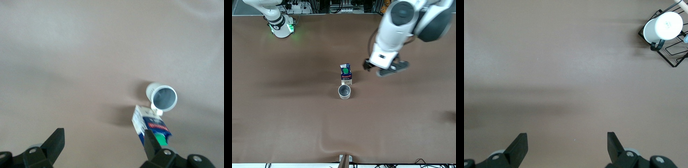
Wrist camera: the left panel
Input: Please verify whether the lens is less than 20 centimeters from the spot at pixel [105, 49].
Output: No.
